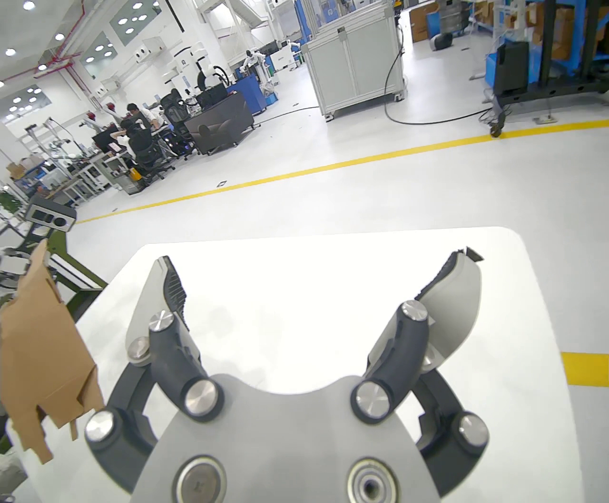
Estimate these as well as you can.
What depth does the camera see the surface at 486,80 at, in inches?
About 79 in.

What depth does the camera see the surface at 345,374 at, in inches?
About 11 in.

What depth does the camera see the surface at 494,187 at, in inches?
About 46 in.

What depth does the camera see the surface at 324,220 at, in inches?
About 58 in.

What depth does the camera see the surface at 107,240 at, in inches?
About 104 in.

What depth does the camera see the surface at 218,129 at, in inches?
About 118 in.

